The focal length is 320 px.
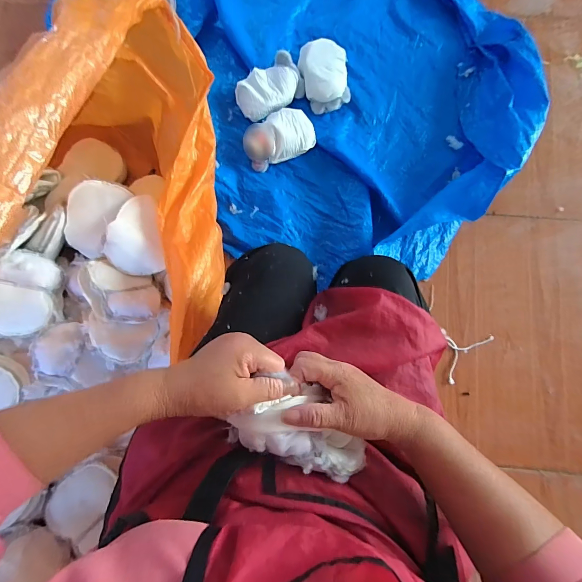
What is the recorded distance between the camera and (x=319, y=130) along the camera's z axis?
851mm

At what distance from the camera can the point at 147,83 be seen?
2.362 ft

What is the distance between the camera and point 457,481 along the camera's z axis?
11.57 inches

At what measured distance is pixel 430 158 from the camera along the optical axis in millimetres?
850

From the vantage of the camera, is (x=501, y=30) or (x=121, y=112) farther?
(x=501, y=30)

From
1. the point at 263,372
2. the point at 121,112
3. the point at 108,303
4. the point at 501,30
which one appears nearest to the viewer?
the point at 263,372

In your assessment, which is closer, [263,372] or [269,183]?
[263,372]

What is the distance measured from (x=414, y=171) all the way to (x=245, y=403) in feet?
2.554

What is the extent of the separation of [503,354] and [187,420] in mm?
736

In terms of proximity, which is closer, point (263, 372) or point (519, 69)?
point (263, 372)

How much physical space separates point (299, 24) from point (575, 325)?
1071 mm

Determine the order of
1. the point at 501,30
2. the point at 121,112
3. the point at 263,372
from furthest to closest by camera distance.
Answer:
the point at 501,30 → the point at 121,112 → the point at 263,372

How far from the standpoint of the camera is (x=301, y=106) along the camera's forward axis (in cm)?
87.5

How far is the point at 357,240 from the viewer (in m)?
0.772

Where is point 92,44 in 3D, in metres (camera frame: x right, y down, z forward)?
(-0.276, -0.343, 0.452)

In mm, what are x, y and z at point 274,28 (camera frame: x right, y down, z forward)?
(-45, -736, 909)

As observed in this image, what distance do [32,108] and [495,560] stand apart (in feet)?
2.220

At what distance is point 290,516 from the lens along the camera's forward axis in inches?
11.09

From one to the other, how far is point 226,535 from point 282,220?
68.7 centimetres

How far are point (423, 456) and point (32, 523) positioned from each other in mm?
713

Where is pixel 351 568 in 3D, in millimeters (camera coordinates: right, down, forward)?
(40, 186, 218)

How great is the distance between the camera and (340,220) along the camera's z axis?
0.815 meters

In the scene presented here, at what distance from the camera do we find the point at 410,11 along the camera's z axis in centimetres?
90.1
